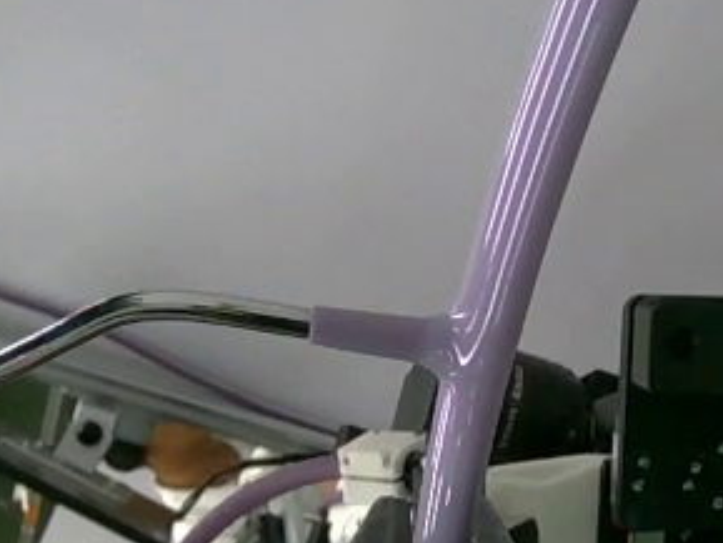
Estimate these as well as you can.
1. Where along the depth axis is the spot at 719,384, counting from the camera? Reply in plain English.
From the look of it, the spot at 719,384 is 0.228 metres from the camera.
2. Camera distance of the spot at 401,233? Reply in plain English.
The estimated depth of the spot at 401,233 from the camera is 0.790 metres.
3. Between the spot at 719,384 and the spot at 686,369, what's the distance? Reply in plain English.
Straight-line distance, the spot at 719,384 to the spot at 686,369: 0.009 metres.
